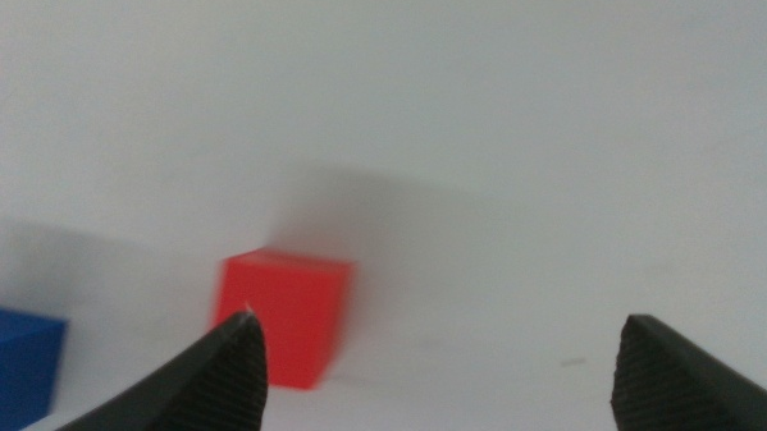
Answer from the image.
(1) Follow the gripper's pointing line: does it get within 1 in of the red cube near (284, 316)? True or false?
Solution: false
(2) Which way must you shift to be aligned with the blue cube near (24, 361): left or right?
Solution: left
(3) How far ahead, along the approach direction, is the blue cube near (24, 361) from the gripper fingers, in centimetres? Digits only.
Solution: 13
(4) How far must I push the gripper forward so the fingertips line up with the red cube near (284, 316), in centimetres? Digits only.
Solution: 9
